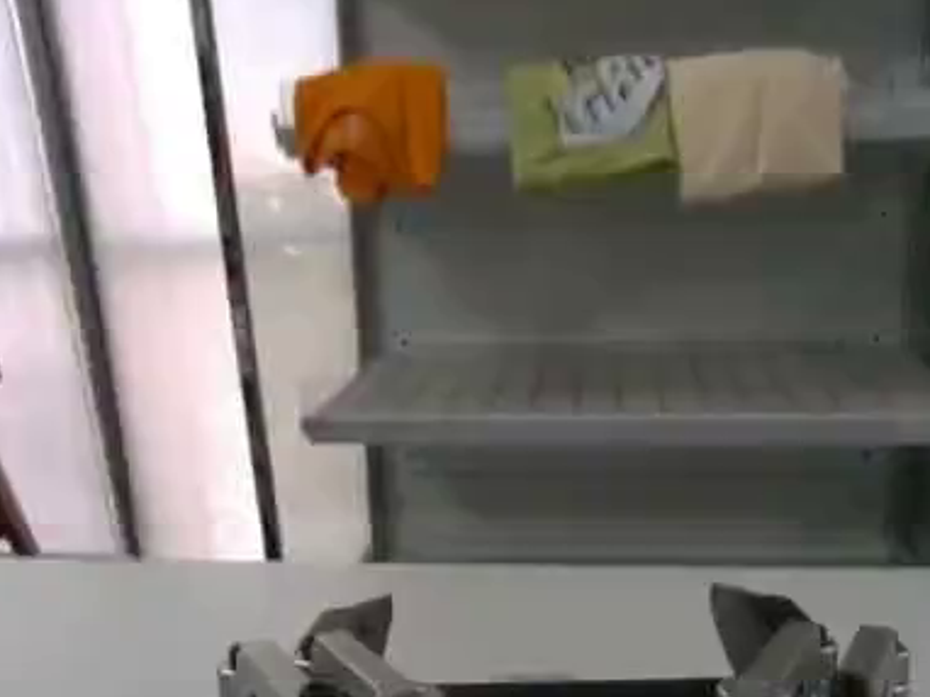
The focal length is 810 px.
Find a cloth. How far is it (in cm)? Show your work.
Pixel: (758, 103)
Opposite edges: (676, 131), (843, 114)
Size in pixels = √((843 − 676)² + (131 − 114)²) = 168 px
True size ≈ 18.6 cm
Depth = focal length × true size ÷ size in pixels = 810 × 18.6 ÷ 168 = 89.7 cm
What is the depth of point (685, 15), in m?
1.23
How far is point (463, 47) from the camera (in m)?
1.28
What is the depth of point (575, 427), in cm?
102.0
